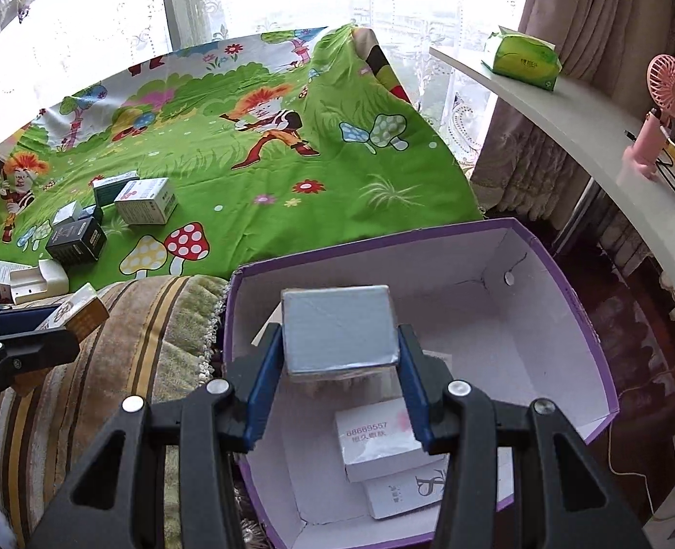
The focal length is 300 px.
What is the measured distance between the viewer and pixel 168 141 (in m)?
0.437

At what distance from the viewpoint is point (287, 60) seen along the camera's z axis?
51.5 cm

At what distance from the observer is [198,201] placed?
1.069 ft

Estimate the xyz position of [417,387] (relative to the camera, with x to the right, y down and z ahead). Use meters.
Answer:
(0.024, 0.035, 0.084)

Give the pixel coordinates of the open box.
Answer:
(573, 291)

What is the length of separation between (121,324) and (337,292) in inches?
5.99

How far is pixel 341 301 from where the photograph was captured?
11.6cm

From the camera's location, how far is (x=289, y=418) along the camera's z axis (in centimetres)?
26.0

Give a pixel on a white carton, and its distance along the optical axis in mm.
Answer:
[145,202], 275 mm

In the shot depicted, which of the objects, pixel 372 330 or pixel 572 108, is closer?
pixel 372 330

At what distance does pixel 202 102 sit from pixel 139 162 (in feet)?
0.671

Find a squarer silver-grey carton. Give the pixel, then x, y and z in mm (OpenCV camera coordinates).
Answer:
[339,332], at (1, 22, 111)

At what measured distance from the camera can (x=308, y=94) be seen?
1.383 feet

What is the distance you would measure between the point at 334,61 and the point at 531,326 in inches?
19.70

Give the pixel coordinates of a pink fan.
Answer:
[661,111]

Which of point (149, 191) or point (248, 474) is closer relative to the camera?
point (248, 474)

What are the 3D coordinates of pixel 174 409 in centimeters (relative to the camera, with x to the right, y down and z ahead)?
(-4.7, 4.0, 7.1)

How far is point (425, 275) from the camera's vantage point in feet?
1.091

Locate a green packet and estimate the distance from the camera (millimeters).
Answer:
(522,60), 339 millimeters

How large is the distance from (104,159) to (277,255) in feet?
1.592

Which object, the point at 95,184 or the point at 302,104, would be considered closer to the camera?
the point at 95,184

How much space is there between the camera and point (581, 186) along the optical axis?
31.86 inches

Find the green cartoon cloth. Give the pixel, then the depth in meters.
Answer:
(249, 193), 0.327 meters
